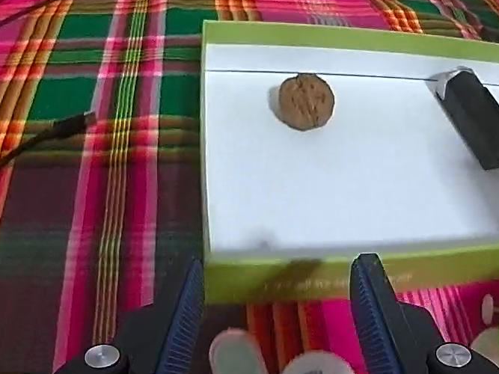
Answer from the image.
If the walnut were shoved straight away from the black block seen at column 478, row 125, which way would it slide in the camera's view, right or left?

left

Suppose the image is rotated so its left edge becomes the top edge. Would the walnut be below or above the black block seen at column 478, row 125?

above

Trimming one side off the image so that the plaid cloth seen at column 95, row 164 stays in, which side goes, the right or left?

right

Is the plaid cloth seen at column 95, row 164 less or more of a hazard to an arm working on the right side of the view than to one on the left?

less

